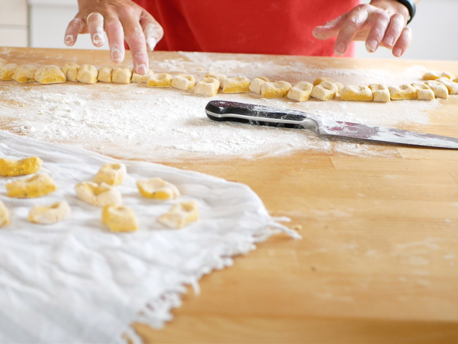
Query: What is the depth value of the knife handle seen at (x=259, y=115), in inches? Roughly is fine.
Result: approx. 35 in
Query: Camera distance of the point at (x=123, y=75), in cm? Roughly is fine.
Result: approx. 101 cm
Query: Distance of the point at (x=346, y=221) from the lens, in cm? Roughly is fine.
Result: approx. 71 cm
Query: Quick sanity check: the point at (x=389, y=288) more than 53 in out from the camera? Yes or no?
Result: no
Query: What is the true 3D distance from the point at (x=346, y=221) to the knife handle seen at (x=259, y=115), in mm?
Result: approx. 202 mm
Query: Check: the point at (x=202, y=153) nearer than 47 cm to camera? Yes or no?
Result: no
